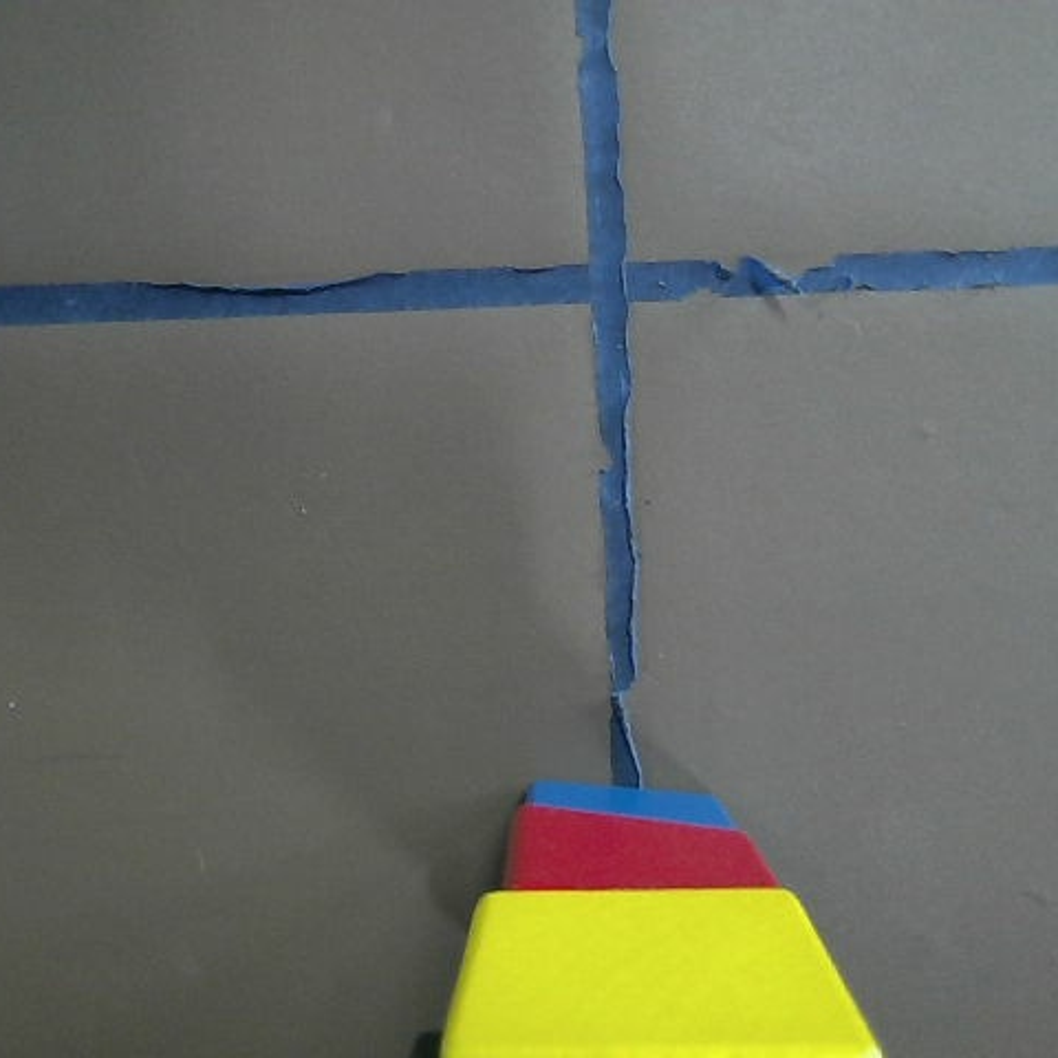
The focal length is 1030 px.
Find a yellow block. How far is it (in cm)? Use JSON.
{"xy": [602, 970], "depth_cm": 14.8}
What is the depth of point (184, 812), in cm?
26.4
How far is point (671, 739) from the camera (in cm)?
26.9
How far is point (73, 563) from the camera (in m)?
0.261
